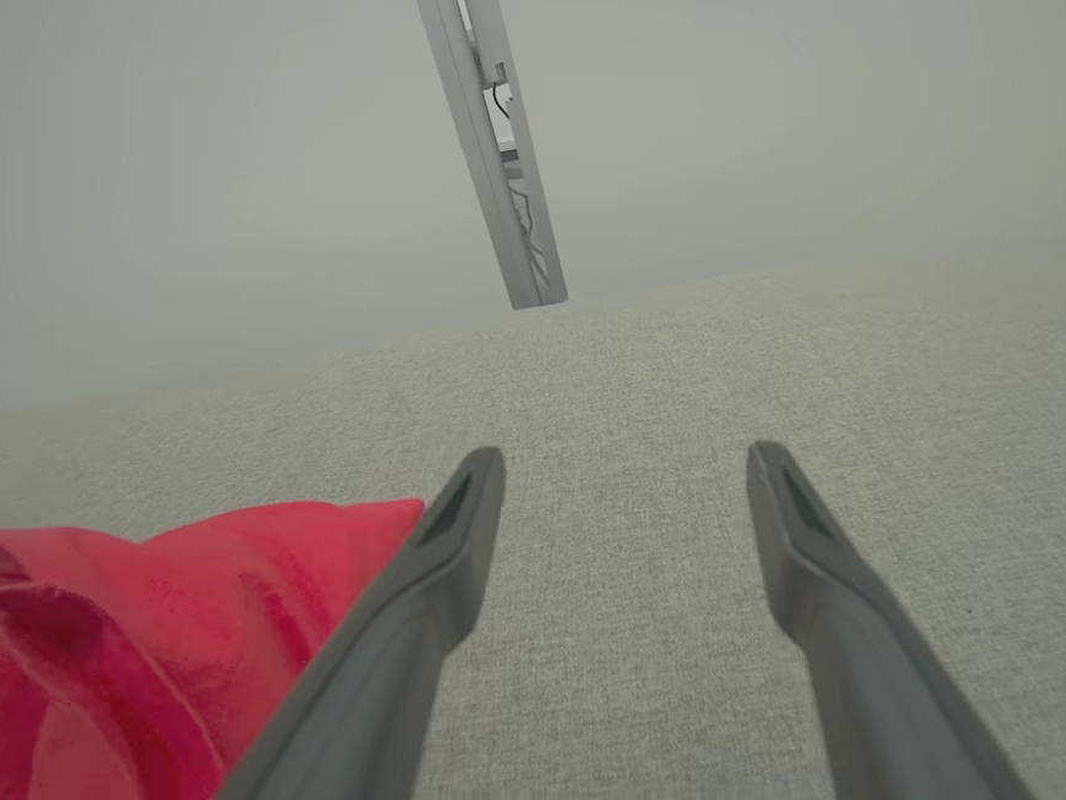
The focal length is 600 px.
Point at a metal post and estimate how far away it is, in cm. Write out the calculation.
Pixel: (485, 117)
Edges: (453, 118), (520, 99)
Apparent span = sqrt((520 - 453)**2 + (118 - 99)**2) = 70 px
True span ~ 7.2 cm
Distance = focal length * true span / apparent span = 600 * 7.2 / 70 = 61.7 cm
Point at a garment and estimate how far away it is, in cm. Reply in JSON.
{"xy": [79, 640], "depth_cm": 12.3}
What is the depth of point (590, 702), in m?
0.171
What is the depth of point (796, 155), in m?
0.647
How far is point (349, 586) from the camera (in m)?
0.191
